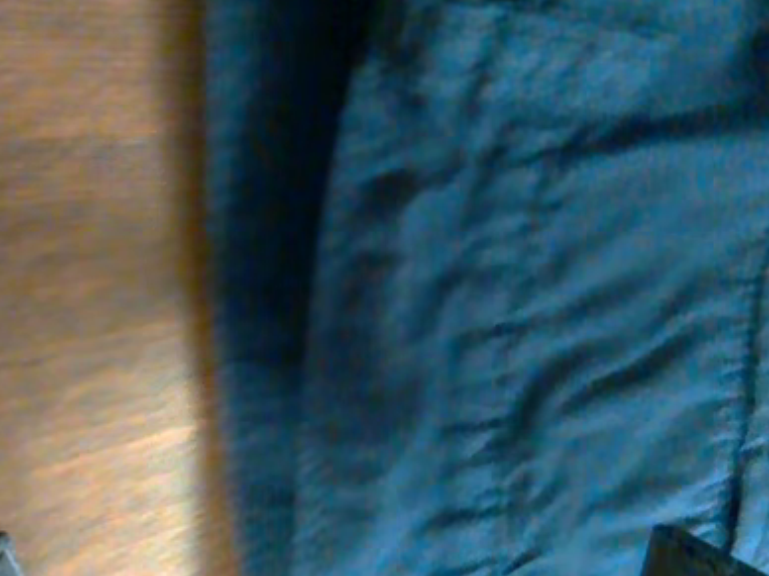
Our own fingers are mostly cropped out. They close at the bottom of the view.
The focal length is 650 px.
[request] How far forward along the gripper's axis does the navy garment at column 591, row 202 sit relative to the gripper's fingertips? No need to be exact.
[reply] 6 cm
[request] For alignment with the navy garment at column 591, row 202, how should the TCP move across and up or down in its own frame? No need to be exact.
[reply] 5 cm right / 4 cm up
